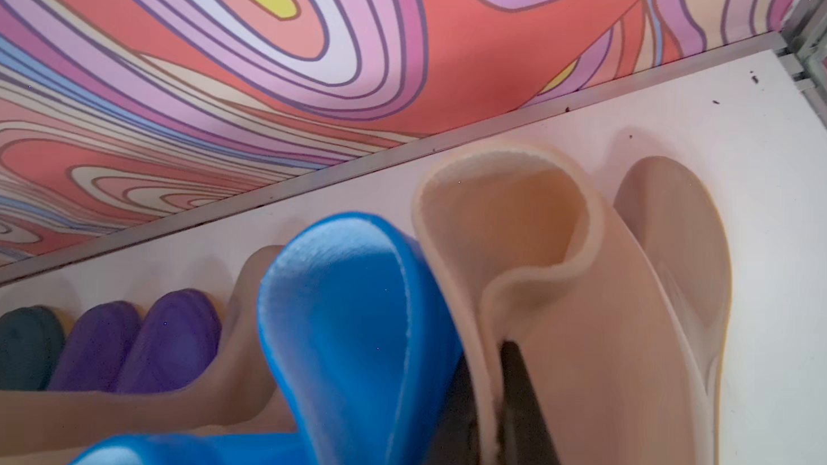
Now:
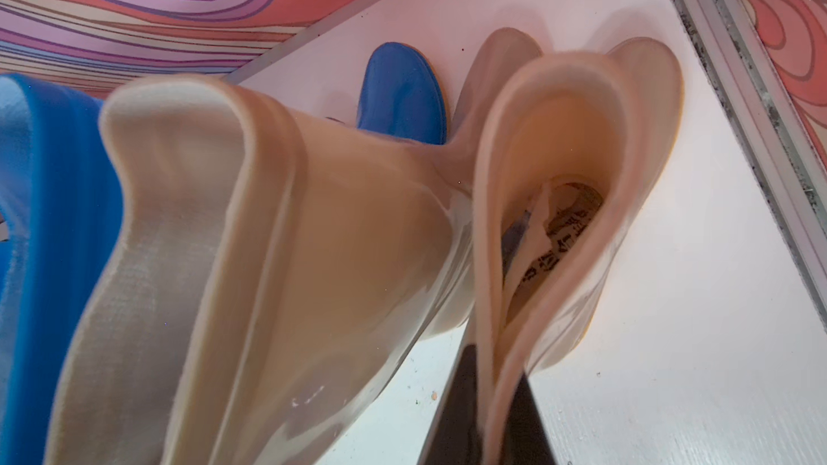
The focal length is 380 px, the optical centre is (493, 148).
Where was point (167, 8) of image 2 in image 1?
[300, 99]
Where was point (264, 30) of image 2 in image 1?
[377, 135]
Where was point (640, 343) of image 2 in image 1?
out of view
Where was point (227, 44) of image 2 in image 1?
[333, 142]
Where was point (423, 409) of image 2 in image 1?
out of view
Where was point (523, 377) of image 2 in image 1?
on the gripper
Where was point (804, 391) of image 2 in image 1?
out of view
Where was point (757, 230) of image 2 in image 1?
out of view
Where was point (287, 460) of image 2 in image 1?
out of view
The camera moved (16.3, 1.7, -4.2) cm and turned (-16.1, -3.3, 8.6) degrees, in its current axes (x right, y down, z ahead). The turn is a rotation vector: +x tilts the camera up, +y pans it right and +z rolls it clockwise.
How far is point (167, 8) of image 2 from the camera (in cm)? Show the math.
Same point in image 1: (300, 99)
Lens distortion: small, but non-square pixels can throw off triangulation
Depth by eye ≈ 39.9 cm
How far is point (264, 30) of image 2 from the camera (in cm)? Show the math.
Same point in image 1: (377, 135)
Lens distortion: small, but non-square pixels can throw off triangulation
Depth by eye ≈ 46.4 cm
